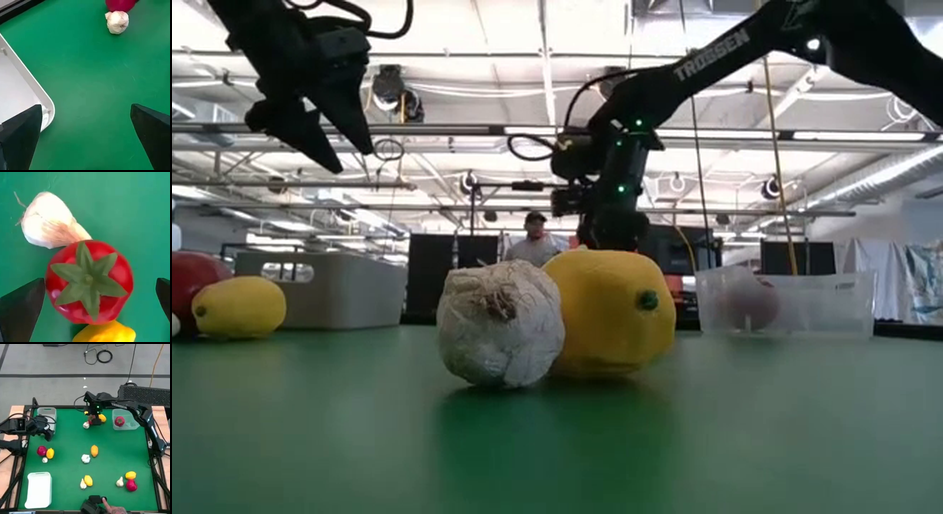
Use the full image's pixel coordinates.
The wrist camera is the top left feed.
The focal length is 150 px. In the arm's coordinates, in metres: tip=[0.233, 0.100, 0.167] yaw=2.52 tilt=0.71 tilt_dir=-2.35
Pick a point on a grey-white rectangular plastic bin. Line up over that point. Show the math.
Grey-white rectangular plastic bin: at (21, 87)
Spot straight below the gripper: (64, 131)
Error right in the picture ≈ -0.082 m
Error up in the picture ≈ 0.077 m
Picture right, in the arm's axes = (cos(yaw), sin(yaw)) = (cos(2.52), sin(2.52)) = (-0.813, 0.582)
Picture up, in the arm's axes = (-sin(yaw), cos(yaw)) = (-0.582, -0.813)
Move = error right * picture right + error up * picture up = -0.082 * (-0.813, 0.582) + 0.077 * (-0.582, -0.813) = (0.022, -0.110) m
Goal = tip + move = (0.233, 0.100) + (0.022, -0.110) = (0.255, -0.010) m
Distance to move = sqrt(0.022^2 + (-0.110)^2) = 0.112 m
Lined up to begin with (within 0.02 m)? 0.112 >= 0.02, so no
